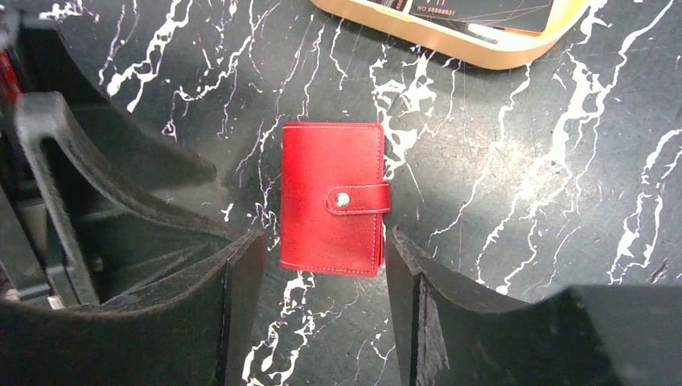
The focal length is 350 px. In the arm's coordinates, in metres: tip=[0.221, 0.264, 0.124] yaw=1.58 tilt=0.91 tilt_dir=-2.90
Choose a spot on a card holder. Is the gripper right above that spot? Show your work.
Card holder: pixel (331, 199)
Spot straight below the gripper: (367, 222)
Gap right in the image ≈ -0.023 m
Gap up in the image ≈ 0.016 m
Image right, in the arm's axes = (cos(yaw), sin(yaw)) = (cos(1.58), sin(1.58)) = (-0.009, 1.000)
Image up, in the arm's axes = (-sin(yaw), cos(yaw)) = (-1.000, -0.009)
Move = gap right × image right + gap up × image up = -0.023 × (-0.009, 1.000) + 0.016 × (-1.000, -0.009) = (-0.016, -0.023) m
Goal = tip + move = (0.221, 0.264) + (-0.016, -0.023) = (0.205, 0.241) m
Length of the move = √((-0.016)² + (-0.023)²) = 0.028 m
Lined up (within 0.02 m)? 0.028 ≥ 0.02, so no
